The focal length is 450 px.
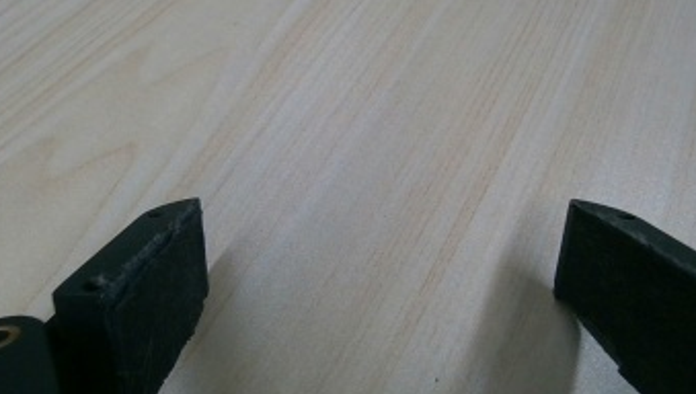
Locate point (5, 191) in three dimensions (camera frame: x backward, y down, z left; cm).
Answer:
(-11.6, -0.1, 9.0)

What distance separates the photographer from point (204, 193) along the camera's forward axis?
0.382ft

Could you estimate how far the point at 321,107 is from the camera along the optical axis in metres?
0.13

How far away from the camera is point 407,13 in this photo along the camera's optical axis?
0.15 m

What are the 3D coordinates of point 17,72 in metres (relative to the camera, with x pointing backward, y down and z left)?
(-0.134, -0.038, 0.101)

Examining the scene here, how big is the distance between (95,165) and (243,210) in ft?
0.14

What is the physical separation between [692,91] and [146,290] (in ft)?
0.52

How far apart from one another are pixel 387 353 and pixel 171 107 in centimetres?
9.1

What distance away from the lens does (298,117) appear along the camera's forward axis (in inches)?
5.04

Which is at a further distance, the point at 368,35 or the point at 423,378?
the point at 368,35

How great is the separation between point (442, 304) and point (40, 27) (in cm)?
15.1

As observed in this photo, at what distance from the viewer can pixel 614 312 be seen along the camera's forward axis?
0.256 ft

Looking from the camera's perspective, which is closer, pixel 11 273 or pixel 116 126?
pixel 11 273

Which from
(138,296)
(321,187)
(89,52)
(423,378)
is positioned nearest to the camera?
(138,296)

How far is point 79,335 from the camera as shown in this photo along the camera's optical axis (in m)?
0.06

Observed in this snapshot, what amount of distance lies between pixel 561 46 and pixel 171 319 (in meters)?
0.14

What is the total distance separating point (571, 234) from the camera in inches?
3.41

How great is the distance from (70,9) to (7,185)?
0.221ft

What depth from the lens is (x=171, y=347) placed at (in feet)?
0.25

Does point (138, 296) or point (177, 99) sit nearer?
point (138, 296)

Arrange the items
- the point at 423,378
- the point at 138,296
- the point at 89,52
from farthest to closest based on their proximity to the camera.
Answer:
the point at 89,52 → the point at 423,378 → the point at 138,296

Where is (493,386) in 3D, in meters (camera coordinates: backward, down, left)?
(-0.096, 0.041, -0.032)

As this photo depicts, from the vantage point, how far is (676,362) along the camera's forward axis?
0.219ft
